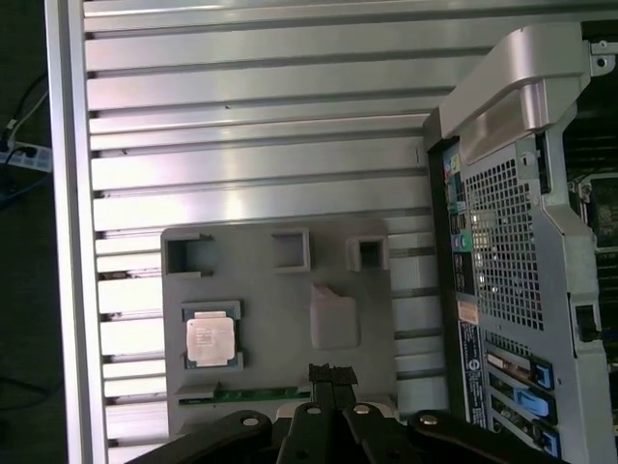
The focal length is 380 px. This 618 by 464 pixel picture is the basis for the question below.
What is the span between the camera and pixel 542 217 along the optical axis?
0.733ft

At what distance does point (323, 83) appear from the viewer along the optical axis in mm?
379

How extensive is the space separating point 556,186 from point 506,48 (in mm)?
86

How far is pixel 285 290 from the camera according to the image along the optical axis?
0.363 metres

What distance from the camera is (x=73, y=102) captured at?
0.371 m

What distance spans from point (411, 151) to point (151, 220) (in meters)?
0.265

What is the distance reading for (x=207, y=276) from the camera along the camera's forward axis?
0.362m

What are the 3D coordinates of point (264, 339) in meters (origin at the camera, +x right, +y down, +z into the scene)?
(-0.042, 0.097, 0.362)

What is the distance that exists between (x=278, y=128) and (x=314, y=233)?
4.33 inches

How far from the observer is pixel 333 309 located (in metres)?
0.226

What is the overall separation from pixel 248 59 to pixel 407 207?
21.5cm

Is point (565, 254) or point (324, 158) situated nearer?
point (565, 254)

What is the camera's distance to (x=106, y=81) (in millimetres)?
373

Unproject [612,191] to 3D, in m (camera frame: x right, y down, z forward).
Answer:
(0.291, -0.043, 0.361)

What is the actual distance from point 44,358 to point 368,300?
1.216 metres

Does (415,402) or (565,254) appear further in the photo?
(415,402)

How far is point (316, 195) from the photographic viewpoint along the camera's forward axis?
0.375 metres

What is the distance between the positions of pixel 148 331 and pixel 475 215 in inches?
12.36

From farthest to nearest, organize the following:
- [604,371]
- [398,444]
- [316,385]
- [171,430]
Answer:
[171,430], [604,371], [316,385], [398,444]

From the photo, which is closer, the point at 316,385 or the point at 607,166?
the point at 316,385

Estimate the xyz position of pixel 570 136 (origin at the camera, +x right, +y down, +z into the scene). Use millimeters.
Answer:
(252, -96, 364)

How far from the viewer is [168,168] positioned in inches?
14.61

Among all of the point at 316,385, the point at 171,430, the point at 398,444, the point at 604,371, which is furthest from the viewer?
the point at 171,430
